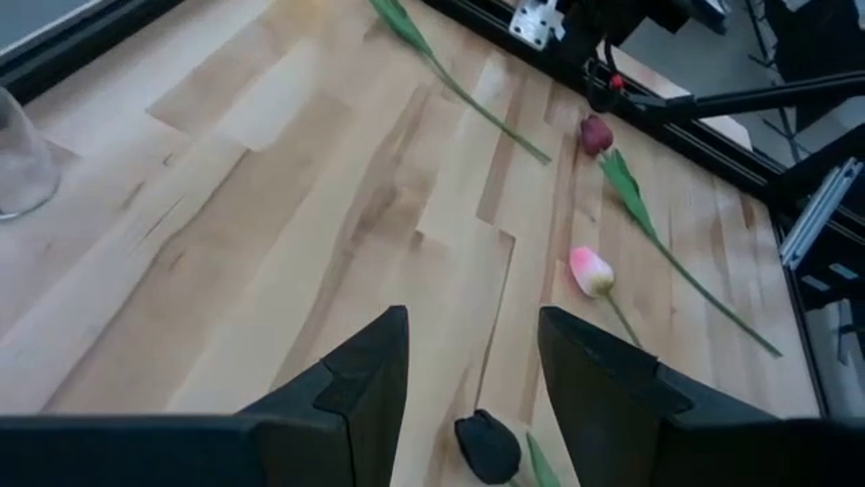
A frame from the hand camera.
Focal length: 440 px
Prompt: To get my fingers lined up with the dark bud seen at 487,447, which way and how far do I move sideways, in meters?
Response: Right: 0.020 meters.

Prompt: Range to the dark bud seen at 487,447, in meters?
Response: 0.262 meters.

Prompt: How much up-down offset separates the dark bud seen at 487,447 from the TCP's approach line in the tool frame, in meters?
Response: Down: 0.146 meters.

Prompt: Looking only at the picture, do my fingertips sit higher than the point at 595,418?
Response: Yes.

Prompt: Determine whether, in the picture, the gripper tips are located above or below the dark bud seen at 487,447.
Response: Above.

